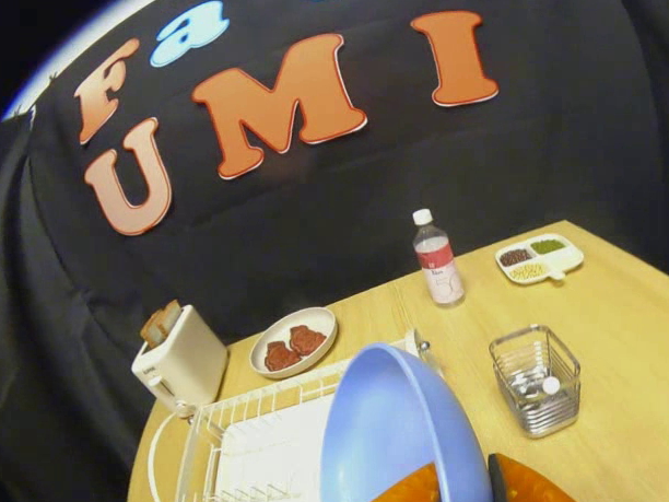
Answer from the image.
* **further back: the point at (216, 118) or the point at (574, 319):** the point at (216, 118)
* **further back: the point at (549, 442) or the point at (608, 80):** the point at (608, 80)
* **further back: the point at (490, 398) or the point at (365, 233):** the point at (365, 233)
